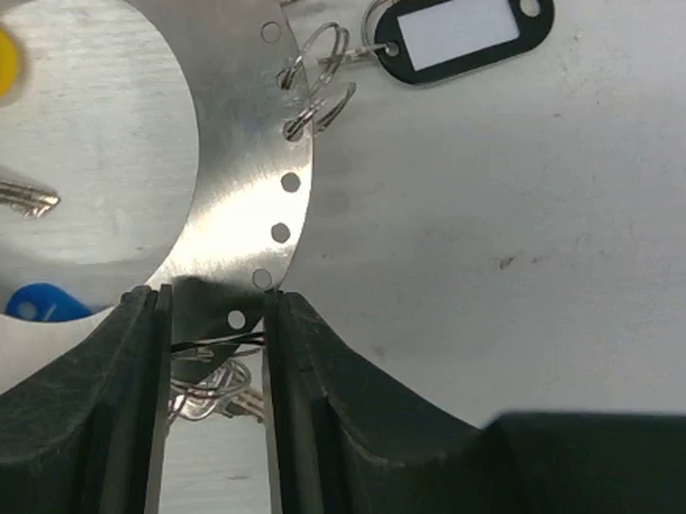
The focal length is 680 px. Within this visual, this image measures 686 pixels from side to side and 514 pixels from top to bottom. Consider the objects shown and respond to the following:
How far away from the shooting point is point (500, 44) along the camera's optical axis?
18.2 centimetres

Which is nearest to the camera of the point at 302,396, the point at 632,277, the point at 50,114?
the point at 302,396

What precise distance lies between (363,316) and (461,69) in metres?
0.07

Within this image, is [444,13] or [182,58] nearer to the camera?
[182,58]

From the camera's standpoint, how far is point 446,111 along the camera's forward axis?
0.19 m

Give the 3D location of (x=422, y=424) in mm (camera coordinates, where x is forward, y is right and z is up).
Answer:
(78, 8, -18)

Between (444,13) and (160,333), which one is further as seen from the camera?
(444,13)

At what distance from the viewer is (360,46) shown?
0.18 metres

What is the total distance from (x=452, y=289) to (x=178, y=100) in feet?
0.31

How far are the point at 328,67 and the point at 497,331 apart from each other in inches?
3.50

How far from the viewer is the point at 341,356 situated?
103 mm

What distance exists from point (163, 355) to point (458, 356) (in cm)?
10.2

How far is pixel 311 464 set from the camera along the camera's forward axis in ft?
0.25

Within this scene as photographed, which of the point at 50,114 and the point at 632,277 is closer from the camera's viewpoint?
the point at 50,114

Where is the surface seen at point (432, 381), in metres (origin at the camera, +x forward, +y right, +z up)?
(0.207, 0.025, -0.036)

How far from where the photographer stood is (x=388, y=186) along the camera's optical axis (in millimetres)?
192

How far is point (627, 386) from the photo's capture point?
21.3 cm

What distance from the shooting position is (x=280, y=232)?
0.16 metres

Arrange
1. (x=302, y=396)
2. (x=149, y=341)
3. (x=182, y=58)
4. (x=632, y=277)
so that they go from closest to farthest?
(x=302, y=396)
(x=149, y=341)
(x=182, y=58)
(x=632, y=277)

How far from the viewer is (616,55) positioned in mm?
189

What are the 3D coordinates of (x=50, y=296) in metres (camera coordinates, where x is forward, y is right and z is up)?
(0.181, -0.082, -0.011)

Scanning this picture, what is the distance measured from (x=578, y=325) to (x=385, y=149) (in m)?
0.07

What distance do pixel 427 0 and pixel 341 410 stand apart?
12.9cm
